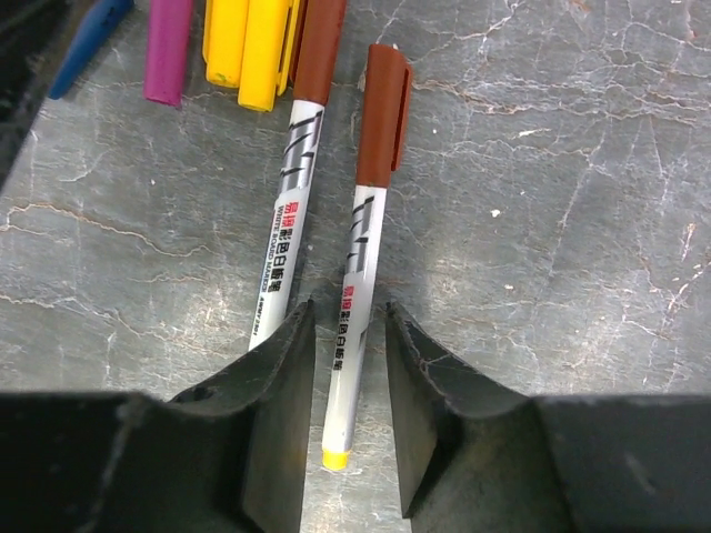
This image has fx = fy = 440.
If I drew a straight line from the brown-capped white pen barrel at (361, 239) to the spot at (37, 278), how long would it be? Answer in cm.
Roughly 11.8 cm in a straight line.
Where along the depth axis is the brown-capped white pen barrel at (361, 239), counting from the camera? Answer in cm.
That's 14.0 cm.
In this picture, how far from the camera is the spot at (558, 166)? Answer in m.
About 0.142 m from the camera.
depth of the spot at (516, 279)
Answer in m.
Roughly 0.148 m from the viewpoint.
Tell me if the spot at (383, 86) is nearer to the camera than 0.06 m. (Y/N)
N
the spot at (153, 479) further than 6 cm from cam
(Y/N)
N
